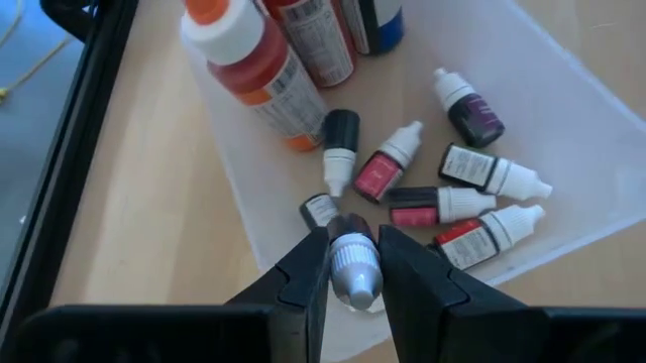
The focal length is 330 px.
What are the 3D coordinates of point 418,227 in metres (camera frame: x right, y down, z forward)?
(0.047, 0.021, 0.166)

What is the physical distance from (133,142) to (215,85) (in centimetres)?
8.1

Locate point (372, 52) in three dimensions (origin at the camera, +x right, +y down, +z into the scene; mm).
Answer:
(29, -82, 201)

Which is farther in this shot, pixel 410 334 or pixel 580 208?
pixel 580 208

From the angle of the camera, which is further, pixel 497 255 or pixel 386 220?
pixel 386 220

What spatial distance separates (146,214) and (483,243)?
21.4 centimetres

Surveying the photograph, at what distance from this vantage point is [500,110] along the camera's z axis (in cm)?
17.1

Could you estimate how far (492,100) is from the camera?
0.174 m

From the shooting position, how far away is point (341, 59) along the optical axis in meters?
0.186

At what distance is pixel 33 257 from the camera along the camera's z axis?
227 millimetres

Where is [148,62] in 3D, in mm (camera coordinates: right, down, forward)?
(-154, -107, 281)

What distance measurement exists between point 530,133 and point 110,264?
10.76 inches

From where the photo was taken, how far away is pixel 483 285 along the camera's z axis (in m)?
0.066

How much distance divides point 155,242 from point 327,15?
0.178 m

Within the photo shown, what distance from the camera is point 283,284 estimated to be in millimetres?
67

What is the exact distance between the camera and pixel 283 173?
202mm

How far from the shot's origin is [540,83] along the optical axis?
169 millimetres

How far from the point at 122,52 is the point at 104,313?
334 millimetres

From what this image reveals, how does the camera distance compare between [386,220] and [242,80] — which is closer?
[242,80]

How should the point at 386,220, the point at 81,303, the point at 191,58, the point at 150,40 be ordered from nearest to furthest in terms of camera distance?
1. the point at 386,220
2. the point at 81,303
3. the point at 191,58
4. the point at 150,40

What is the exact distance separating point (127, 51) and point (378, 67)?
237 mm

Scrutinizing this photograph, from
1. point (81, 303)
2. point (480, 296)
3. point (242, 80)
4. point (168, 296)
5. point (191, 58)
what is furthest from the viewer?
point (191, 58)

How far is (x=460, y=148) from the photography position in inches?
6.21
